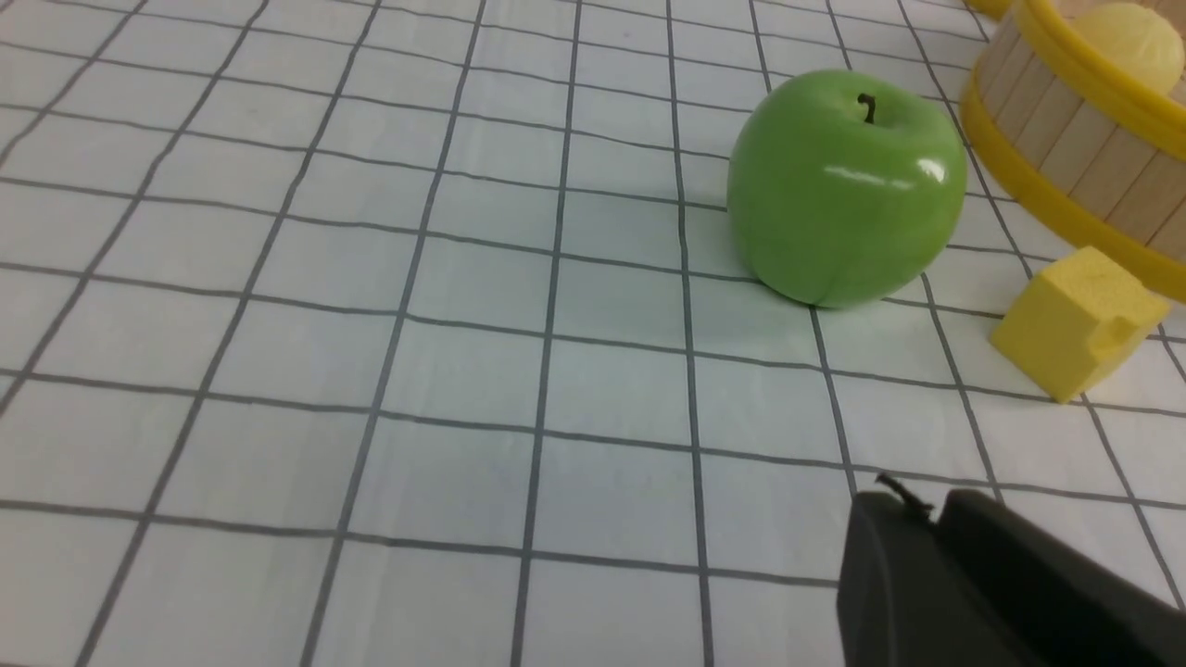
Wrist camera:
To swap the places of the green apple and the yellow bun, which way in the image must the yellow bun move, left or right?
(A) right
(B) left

(B) left

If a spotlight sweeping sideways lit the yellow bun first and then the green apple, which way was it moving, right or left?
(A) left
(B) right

(A) left

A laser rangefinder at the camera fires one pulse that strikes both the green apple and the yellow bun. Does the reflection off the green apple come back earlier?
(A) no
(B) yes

(B) yes

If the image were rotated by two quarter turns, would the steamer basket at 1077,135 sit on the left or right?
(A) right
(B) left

(B) left

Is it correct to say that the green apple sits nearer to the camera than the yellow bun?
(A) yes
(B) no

(A) yes

